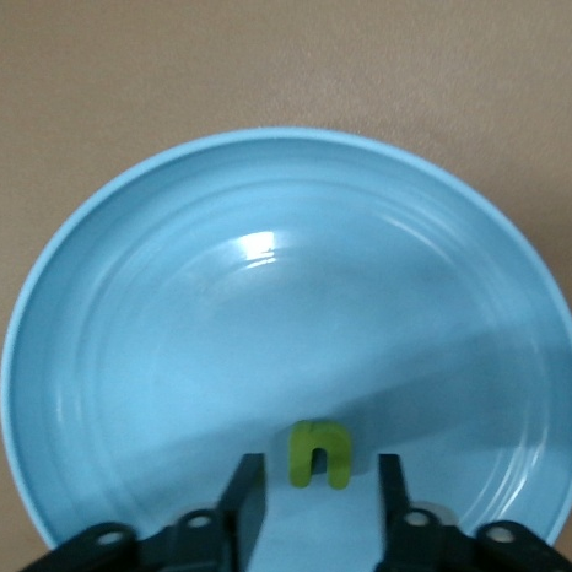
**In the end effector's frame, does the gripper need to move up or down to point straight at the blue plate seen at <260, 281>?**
up

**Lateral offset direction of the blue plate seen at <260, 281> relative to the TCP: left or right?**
left

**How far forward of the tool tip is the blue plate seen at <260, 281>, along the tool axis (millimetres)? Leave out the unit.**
11

